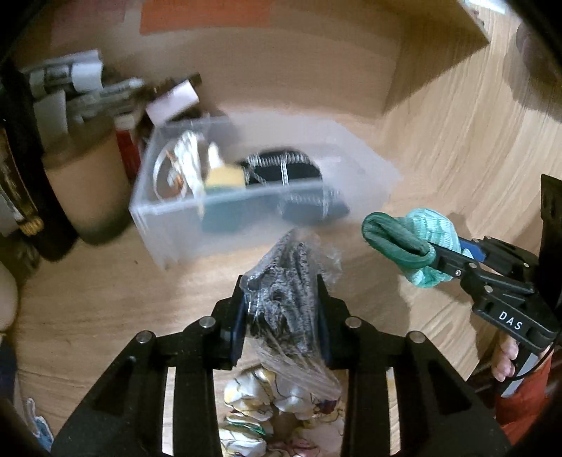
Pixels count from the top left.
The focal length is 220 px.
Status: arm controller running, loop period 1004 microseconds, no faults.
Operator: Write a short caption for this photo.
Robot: A gripper reaches toward a crumpled plastic bag while another holds a teal cloth near a bin.
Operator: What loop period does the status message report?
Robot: The reported loop period is 1004 microseconds.
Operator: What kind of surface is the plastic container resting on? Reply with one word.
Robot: Table
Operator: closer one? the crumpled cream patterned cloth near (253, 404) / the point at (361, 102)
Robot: the crumpled cream patterned cloth near (253, 404)
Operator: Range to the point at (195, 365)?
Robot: 0.053 m
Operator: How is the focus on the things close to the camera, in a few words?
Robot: Fairly sharp and clear
